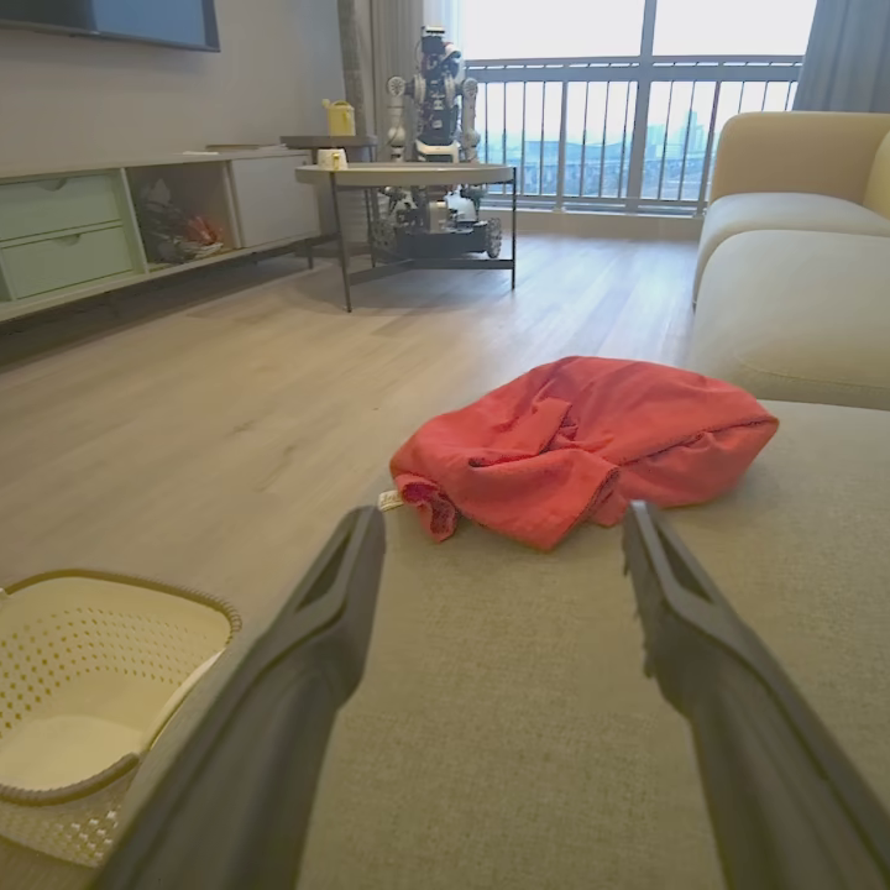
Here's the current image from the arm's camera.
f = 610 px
* **the red garment @ (601, 434) measured length:** 21.7 cm
* **sensor-to-cushion @ (848, 319) distance:** 76.9 cm
